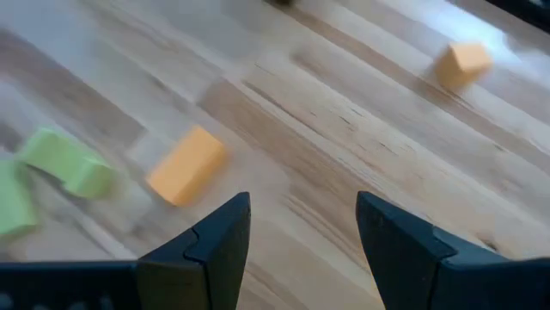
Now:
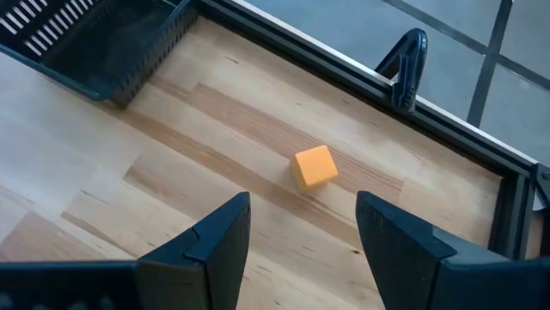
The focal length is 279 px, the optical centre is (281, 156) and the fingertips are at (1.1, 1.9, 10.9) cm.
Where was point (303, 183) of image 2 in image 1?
[456, 70]
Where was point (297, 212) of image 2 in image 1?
[442, 105]
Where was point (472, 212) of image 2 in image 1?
out of view
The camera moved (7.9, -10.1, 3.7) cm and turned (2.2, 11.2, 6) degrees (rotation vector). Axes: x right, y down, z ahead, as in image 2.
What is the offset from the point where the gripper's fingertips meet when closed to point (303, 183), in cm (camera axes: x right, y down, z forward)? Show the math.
Match in image 1: (456, 70)
Lens distortion: small
Corrected for the turn = (456, 70) rotated by (-2.2, -11.2, -6) degrees = (378, 75)
Parallax in y = 75 - 183 = -108 px
Pixels from centre = 75 - 156 = -81 px
Depth = (focal length · move down - pixels from centre · move ahead) / parallax = (279 · (-10.1) - (-81) · 3.7) / (-108) = (-2817.9 - (-299.7)) / (-108) = -2518.2 / (-108) = 23.3 cm
Right of the camera = (x - centre x) · depth / focal length = (303 - 281) · 23.3 / 279 = 1.8 cm
Down from the camera = (y - centre y) · depth / focal length = (183 - 156) · 23.3 / 279 = 2.3 cm
Offset = (right, down, depth) - fingertips = (1.8, 2.3, 23.3) - (1.1, 1.9, 10.9) = (0.7, 0.4, 12.4) cm
Would the fingertips close on that exact spot? no
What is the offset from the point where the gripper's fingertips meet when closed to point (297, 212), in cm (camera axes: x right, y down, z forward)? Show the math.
Match in image 1: (442, 105)
Lens distortion: small
Corrected for the turn = (442, 105) rotated by (-2.2, -11.2, -6) degrees = (370, 107)
Parallax in y = 107 - 212 = -105 px
Pixels from centre = 107 - 156 = -49 px
Depth = (focal length · move down - pixels from centre · move ahead) / parallax = (279 · (-10.1) - (-49) · 3.7) / (-105) = (-2817.9 - (-181.3)) / (-105) = -2636.6 / (-105) = 25.1 cm
Right of the camera = (x - centre x) · depth / focal length = (297 - 281) · 25.1 / 279 = 1.4 cm
Down from the camera = (y - centre y) · depth / focal length = (212 - 156) · 25.1 / 279 = 5.0 cm
Offset = (right, down, depth) - fingertips = (1.4, 5.0, 25.1) - (1.1, 1.9, 10.9) = (0.3, 3.1, 14.2) cm
Would the fingertips close on that exact spot? no
